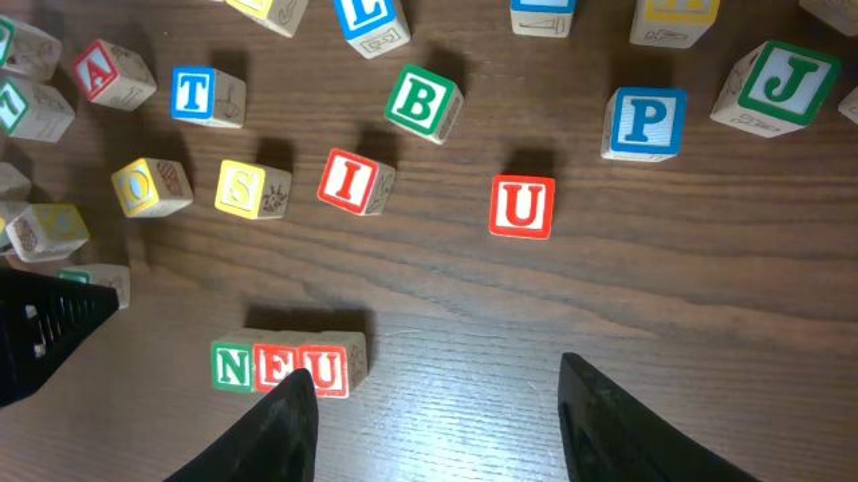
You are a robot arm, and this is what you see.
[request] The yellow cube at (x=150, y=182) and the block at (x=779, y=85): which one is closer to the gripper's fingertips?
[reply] the block
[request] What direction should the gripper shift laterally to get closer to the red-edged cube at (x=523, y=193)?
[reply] right
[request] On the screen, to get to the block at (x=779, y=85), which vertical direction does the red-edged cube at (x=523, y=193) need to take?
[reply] up
